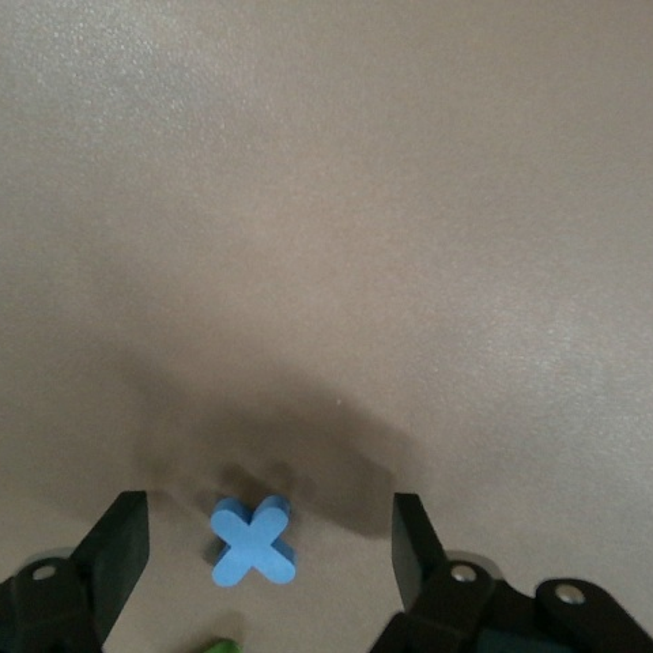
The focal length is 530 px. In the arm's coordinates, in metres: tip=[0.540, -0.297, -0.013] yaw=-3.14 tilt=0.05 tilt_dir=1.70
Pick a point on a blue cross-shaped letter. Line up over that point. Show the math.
Blue cross-shaped letter: pixel (250, 533)
Spot straight below the gripper: (269, 531)
Gap right in the image ≈ -0.004 m
Gap up in the image ≈ 0.006 m
Image right, in the arm's axes = (cos(yaw), sin(yaw)) = (cos(-3.14), sin(-3.14)) = (-1.000, -0.002)
Image up, in the arm's axes = (-sin(yaw), cos(yaw)) = (0.002, -1.000)
Move = gap right × image right + gap up × image up = -0.004 × (-1.000, -0.002) + 0.006 × (0.002, -1.000) = (0.004, -0.006) m
Goal = tip + move = (0.540, -0.297) + (0.004, -0.006) = (0.544, -0.303) m
Distance to move = √(0.004² + (-0.006)²) = 0.007 m
Lined up before moving (within 0.02 m)? 0.007 < 0.02, so yes
